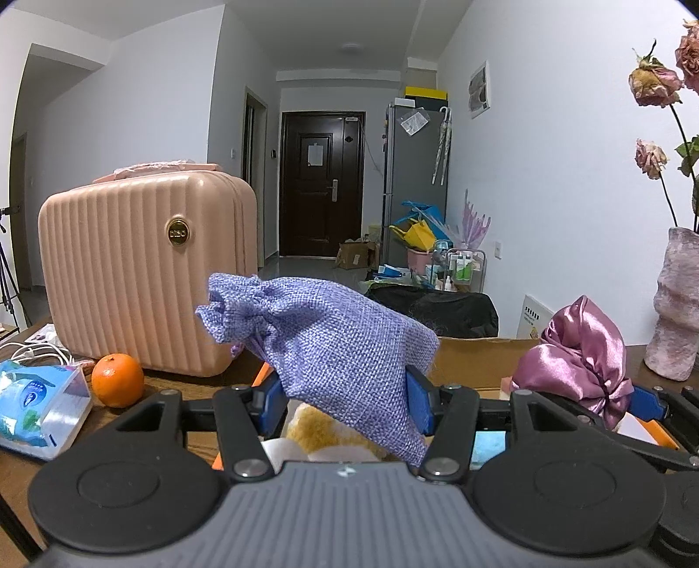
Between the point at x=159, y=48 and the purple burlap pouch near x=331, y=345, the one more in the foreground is the purple burlap pouch near x=331, y=345.
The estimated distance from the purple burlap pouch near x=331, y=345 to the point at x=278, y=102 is 478.5 cm.
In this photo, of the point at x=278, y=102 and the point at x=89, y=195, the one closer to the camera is the point at x=89, y=195.
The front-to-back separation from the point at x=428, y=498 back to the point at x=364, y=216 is 453.3 cm.
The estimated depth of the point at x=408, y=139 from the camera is 261.2 cm.
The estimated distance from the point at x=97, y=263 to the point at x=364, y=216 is 444.2 cm.
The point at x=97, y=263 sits 29.8 cm from the camera.
